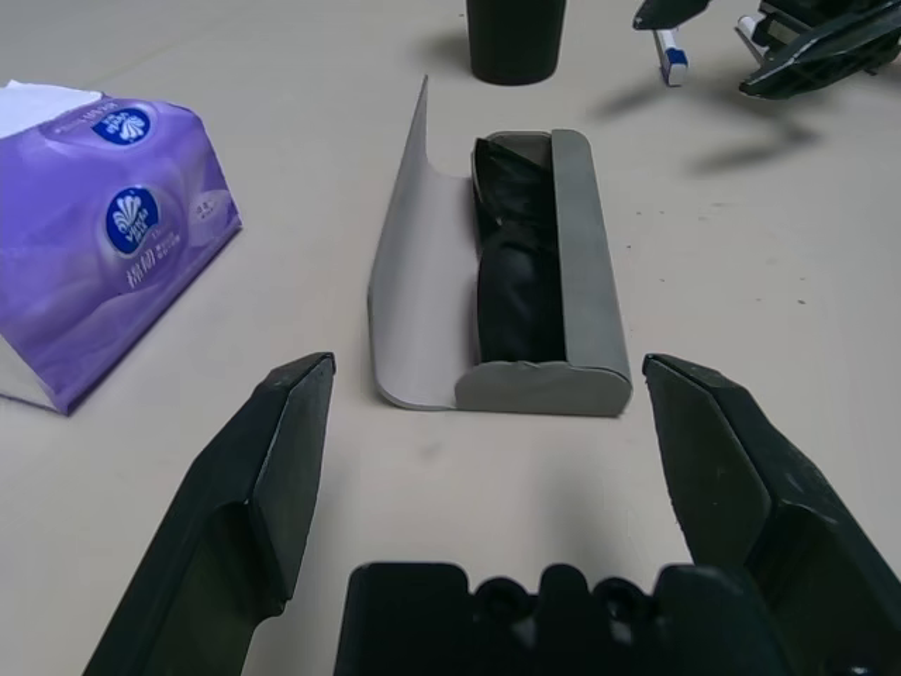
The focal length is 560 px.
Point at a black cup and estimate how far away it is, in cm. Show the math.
Position in the image: (514, 34)
Endpoints: (469, 42), (559, 42)
Span in the image = 559 - 469 = 90 px
Actual span ≈ 5.9 cm
Distance = focal length · actual span / span in the image = 560 · 5.9 / 90 = 36.7 cm
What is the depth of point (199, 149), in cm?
23.4
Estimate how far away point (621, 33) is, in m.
0.426
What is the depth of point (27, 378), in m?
0.187
